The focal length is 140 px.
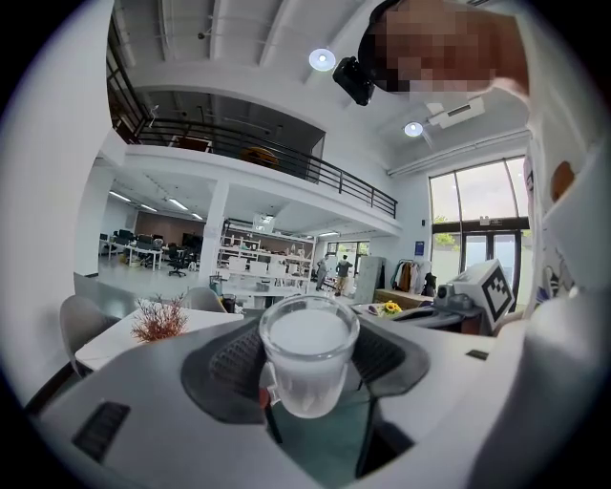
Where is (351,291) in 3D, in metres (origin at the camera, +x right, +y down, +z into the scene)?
(1.936, 2.031, 5.783)

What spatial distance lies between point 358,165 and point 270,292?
4.514 m

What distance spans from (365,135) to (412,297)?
5.127 meters

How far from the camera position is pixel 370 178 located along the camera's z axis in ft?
14.364

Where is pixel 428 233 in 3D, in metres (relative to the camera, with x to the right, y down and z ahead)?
(3.724, -0.321, 3.618)

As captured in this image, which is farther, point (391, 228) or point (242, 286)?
point (391, 228)

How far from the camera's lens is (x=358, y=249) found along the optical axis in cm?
641.2

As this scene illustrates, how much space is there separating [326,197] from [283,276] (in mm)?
2026

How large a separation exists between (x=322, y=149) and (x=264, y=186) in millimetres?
2276

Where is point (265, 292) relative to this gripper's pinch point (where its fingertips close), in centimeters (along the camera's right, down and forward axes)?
(-85.1, 97.0, 275.9)

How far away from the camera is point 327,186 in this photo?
3.662 m

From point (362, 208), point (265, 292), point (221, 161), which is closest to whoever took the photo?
point (221, 161)

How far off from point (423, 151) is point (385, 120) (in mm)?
1734

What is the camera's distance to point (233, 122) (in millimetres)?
4051

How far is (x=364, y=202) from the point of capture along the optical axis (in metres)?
4.117

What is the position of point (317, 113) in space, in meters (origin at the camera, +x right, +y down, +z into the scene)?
(0.321, -3.723, 3.246)

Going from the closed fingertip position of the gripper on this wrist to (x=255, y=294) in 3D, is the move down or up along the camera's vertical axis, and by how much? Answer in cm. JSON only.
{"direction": "down", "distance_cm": 97.4}

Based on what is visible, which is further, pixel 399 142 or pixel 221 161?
pixel 399 142

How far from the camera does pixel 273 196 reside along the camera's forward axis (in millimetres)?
2903

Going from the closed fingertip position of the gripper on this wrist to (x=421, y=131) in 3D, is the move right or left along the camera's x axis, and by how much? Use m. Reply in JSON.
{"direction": "right", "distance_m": 3.013}

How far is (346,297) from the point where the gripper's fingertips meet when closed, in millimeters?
6127

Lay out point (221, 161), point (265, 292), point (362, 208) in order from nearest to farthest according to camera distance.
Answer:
point (221, 161), point (265, 292), point (362, 208)

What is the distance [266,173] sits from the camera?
8.537 ft

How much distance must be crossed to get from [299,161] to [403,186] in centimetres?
389.3

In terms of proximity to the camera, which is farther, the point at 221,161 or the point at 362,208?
the point at 362,208

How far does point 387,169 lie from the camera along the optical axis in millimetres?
4664

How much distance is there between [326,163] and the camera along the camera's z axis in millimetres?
3444
